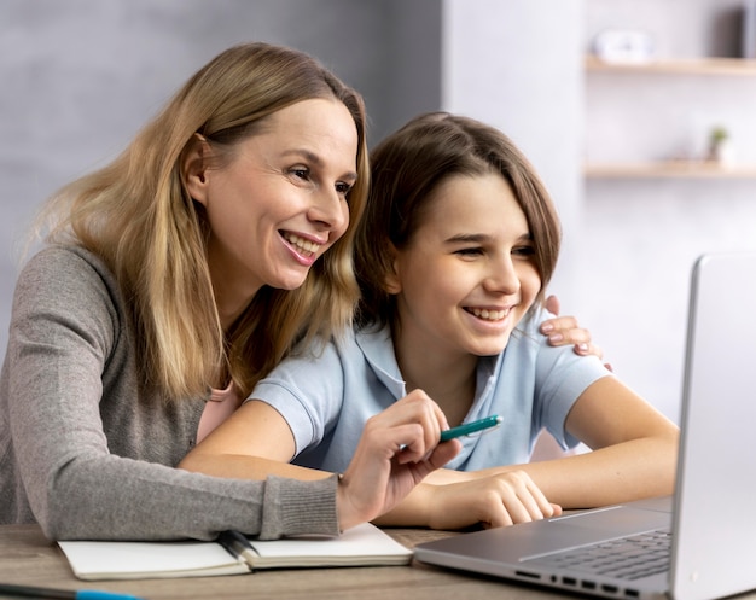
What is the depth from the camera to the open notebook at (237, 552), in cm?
171.8
